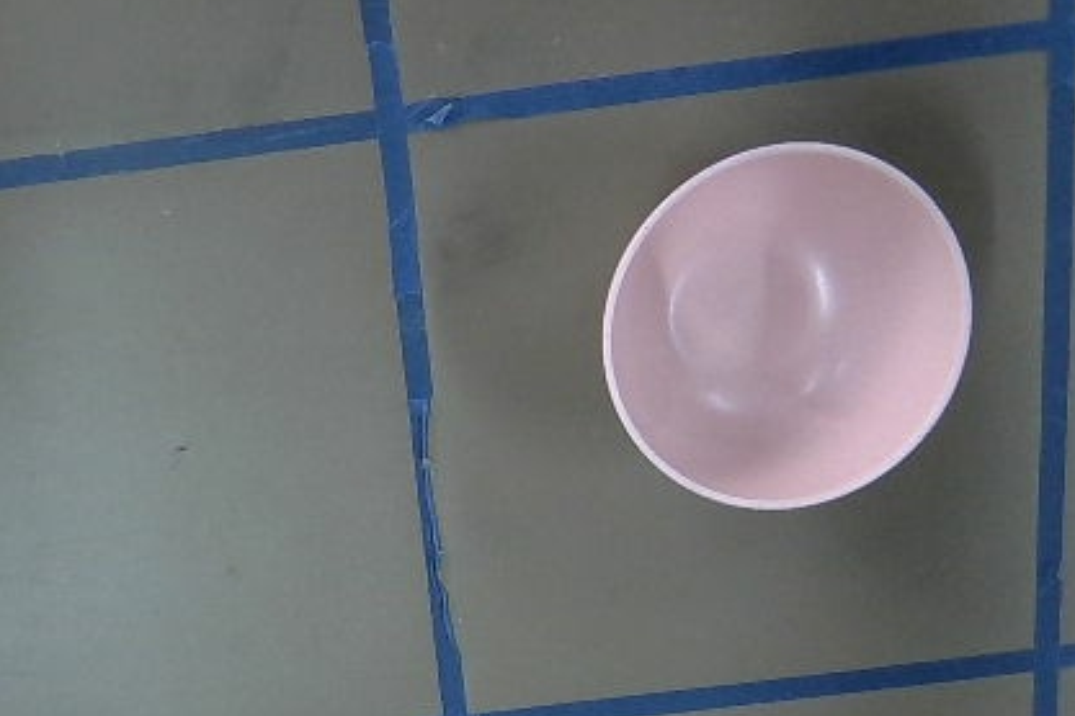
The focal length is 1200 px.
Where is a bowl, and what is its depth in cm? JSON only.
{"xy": [787, 320], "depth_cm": 43.5}
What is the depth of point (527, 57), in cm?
41.7
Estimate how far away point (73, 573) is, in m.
0.466
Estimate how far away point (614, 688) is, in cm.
48.0
